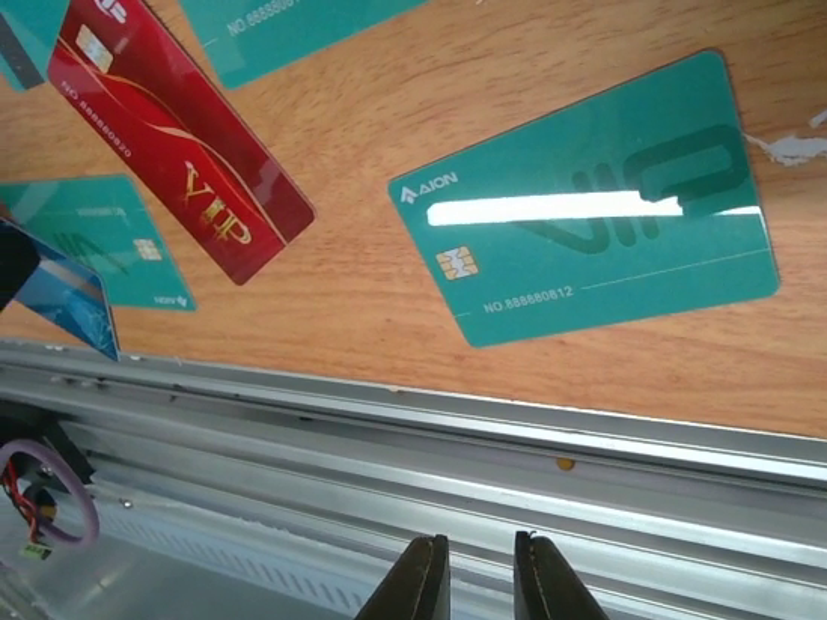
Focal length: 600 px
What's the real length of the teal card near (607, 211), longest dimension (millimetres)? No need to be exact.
84 millimetres
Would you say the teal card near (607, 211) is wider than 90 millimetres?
nope
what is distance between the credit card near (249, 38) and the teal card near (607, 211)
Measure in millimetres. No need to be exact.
99 millimetres
